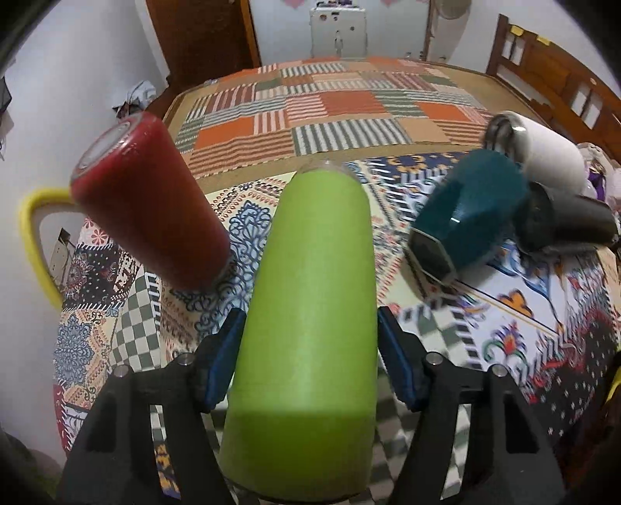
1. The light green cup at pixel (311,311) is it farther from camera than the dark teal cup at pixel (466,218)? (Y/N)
N.
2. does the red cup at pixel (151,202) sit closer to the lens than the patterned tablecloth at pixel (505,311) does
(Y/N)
Y.
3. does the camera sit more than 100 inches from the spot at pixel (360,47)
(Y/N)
N.
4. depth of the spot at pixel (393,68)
About 793 millimeters.
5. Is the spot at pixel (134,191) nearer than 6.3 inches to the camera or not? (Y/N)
Y.
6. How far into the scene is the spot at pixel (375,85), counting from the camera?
About 685 millimeters.
